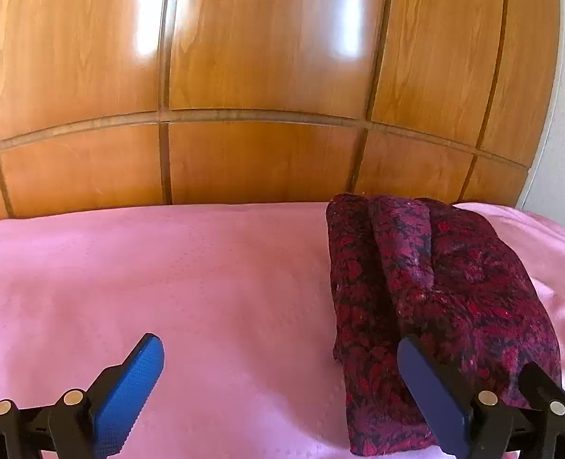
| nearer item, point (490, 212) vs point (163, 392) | Point (163, 392). |
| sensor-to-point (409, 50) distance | 47.9 centimeters. |
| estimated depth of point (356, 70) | 48.3 centimeters. |
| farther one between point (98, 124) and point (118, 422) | Point (98, 124). |
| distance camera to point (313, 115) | 51.6 centimeters. |
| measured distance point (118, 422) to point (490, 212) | 82.7 centimeters. |
